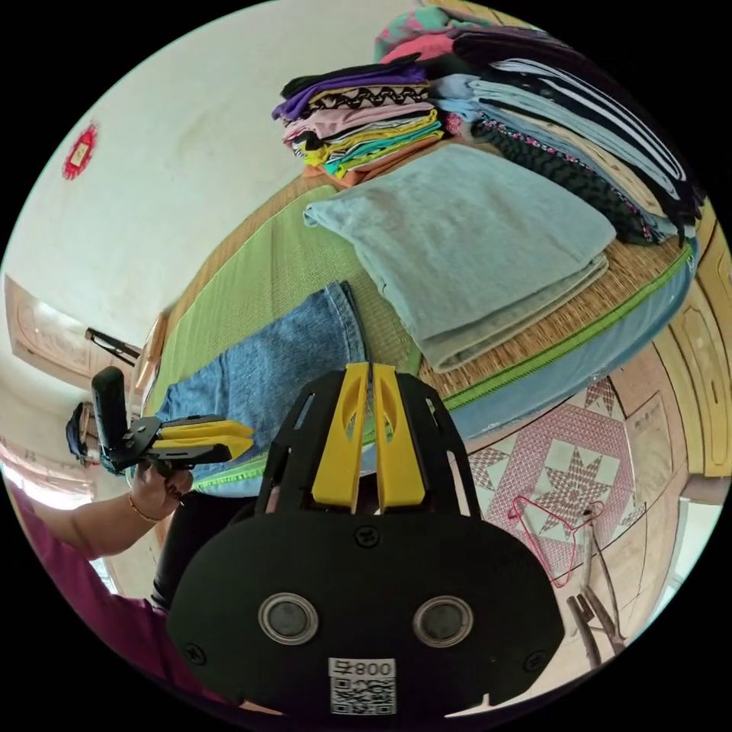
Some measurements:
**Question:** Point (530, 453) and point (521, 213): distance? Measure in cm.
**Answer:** 81.5 cm

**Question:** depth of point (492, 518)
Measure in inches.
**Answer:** 25.4 in

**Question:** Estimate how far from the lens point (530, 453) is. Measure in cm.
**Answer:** 65.7 cm

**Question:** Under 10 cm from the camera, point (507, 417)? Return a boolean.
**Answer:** false

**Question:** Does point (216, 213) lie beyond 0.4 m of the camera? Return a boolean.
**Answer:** true

